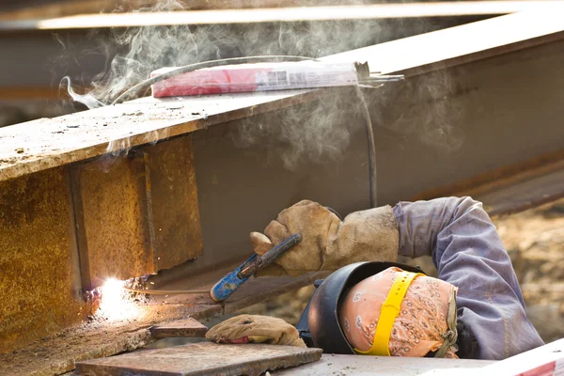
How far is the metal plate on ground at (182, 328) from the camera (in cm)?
488.3
